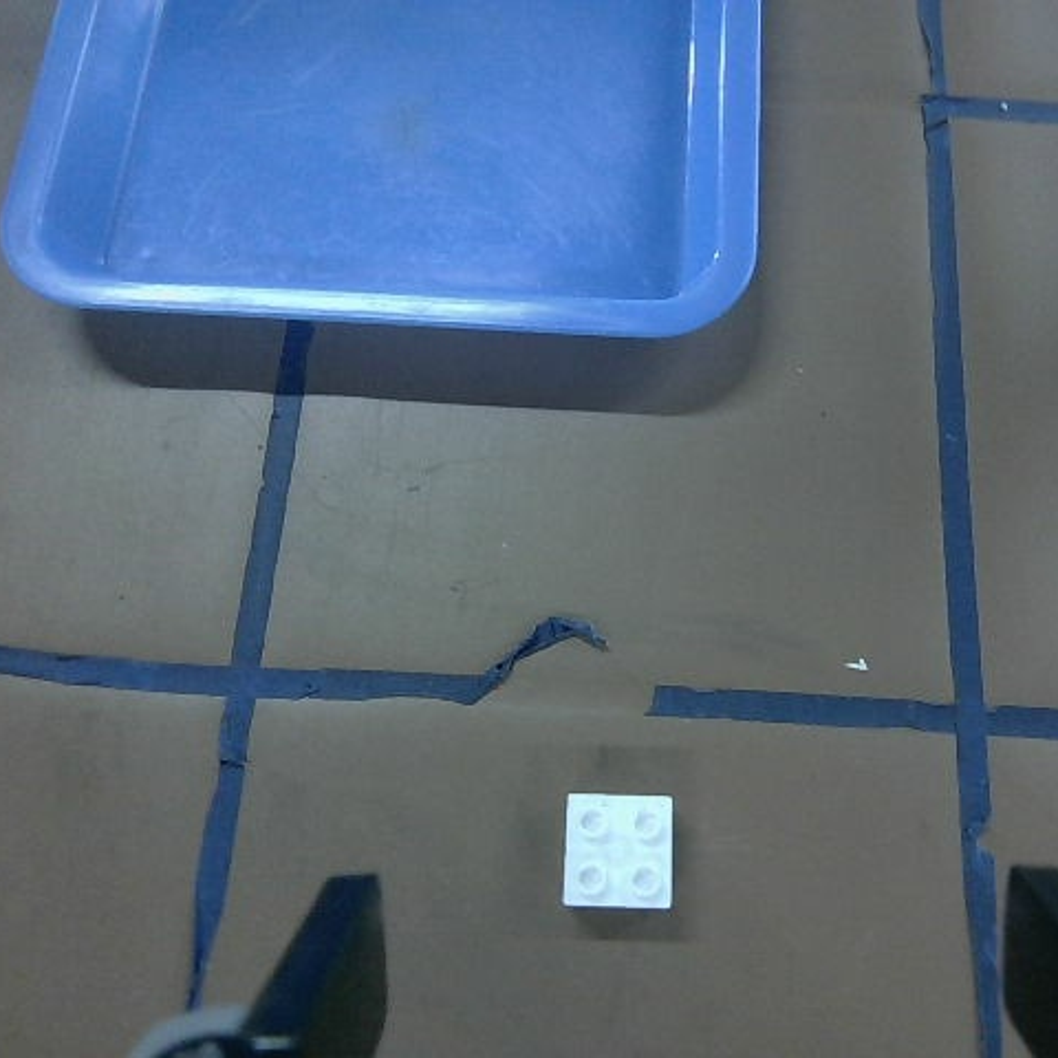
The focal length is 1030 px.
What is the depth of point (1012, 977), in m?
0.143
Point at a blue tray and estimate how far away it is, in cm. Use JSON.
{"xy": [455, 164], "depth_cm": 39.7}
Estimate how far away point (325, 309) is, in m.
0.343
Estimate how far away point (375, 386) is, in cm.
36.9
